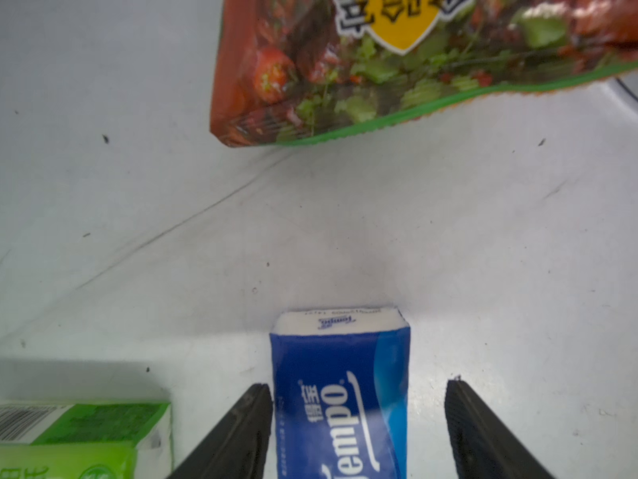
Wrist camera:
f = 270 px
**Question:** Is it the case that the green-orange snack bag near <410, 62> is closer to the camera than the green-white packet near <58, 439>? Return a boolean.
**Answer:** true

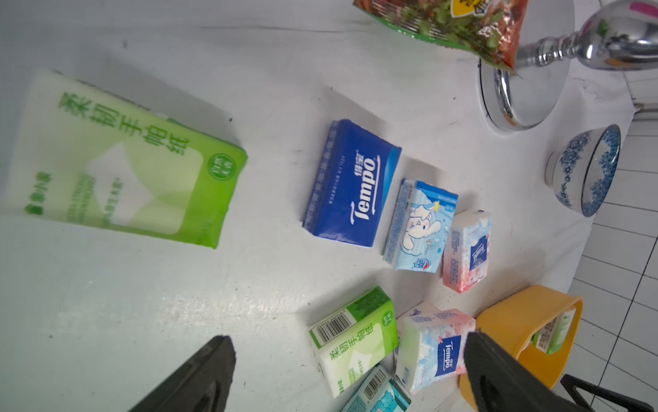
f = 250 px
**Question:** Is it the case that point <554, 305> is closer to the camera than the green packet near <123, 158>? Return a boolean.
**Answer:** false

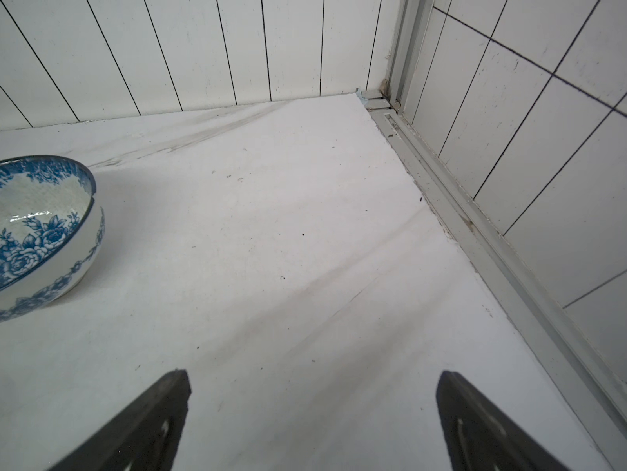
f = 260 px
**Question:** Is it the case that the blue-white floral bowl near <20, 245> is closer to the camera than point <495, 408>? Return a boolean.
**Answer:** false

